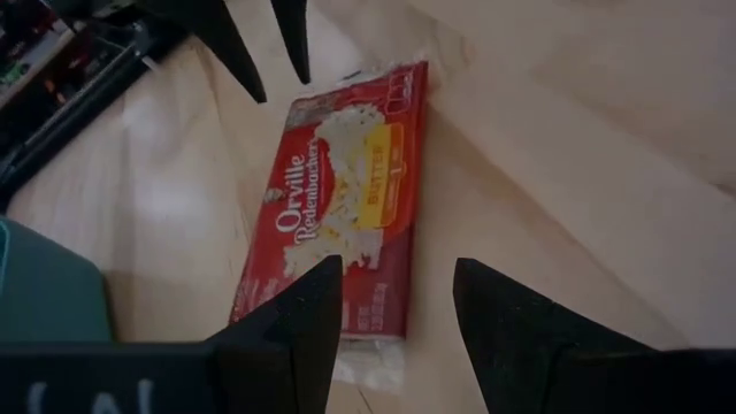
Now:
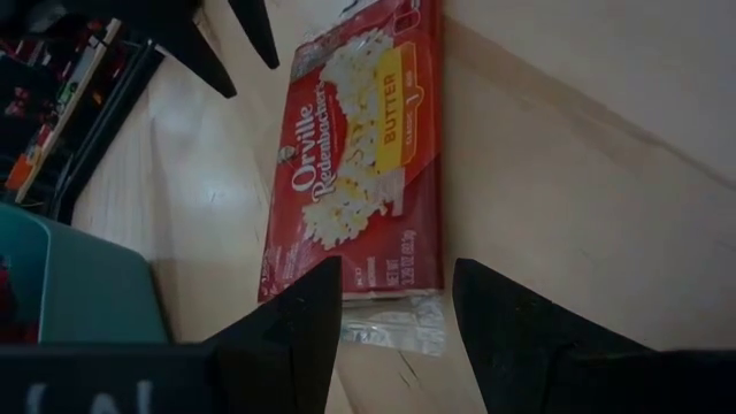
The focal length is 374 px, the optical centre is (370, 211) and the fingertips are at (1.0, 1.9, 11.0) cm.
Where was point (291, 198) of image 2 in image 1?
[274, 236]
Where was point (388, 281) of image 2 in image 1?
[359, 325]
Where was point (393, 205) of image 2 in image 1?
[370, 259]
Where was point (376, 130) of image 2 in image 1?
[361, 191]
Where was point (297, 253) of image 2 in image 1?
[274, 288]
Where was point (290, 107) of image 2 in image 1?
[282, 153]
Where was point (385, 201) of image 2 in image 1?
[363, 255]
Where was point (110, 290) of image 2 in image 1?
[65, 298]
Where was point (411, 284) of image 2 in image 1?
[379, 330]
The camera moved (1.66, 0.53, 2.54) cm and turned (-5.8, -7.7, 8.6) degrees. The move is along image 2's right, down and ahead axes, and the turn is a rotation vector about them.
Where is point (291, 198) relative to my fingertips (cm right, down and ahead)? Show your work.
In image 1: (274, 236)
Lens distortion: small
Corrected for the turn = (274, 236) rotated by (5.8, 7.7, -8.6) degrees = (328, 208)
Disparity in x = 328 - 291 = 37 px
Pixels from centre = 328 - 370 = -42 px
Depth = (focal length × move right - pixels from centre × move ahead) / disparity = (374 × 1.66 - (-42) × 2.54) / 37 = (620.84 - (-106.68)) / 37 = 727.52 / 37 = 19.7 cm
Right of the camera = (x - centre x) × depth / focal length = (291 - 370) × 19.7 / 374 = -4.2 cm
Down from the camera = (y - centre y) × depth / focal length = (198 - 211) × 19.7 / 374 = -0.7 cm
Offset = (right, down, depth) - fingertips = (-4.2, -0.7, 19.7) - (1.0, 1.9, 11.0) = (-5.2, -2.6, 8.7) cm
Is that point where the fingertips would close? no
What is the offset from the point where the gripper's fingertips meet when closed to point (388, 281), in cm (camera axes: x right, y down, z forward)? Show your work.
In image 1: (359, 325)
Lens distortion: small
Corrected for the turn = (359, 325) rotated by (5.8, 7.7, -8.6) degrees = (423, 282)
Disparity in x = 423 - 388 = 35 px
Pixels from centre = 423 - 370 = 53 px
Depth = (focal length × move right - pixels from centre × move ahead) / disparity = (374 × 1.66 - 53 × 2.54) / 35 = (620.84 - 134.62) / 35 = 486.22 / 35 = 13.9 cm
Right of the camera = (x - centre x) × depth / focal length = (388 - 370) × 13.9 / 374 = 0.7 cm
Down from the camera = (y - centre y) × depth / focal length = (281 - 211) × 13.9 / 374 = 2.6 cm
Offset = (right, down, depth) - fingertips = (0.7, 2.6, 13.9) - (1.0, 1.9, 11.0) = (-0.3, 0.7, 2.9) cm
Is that point where the fingertips would close? no
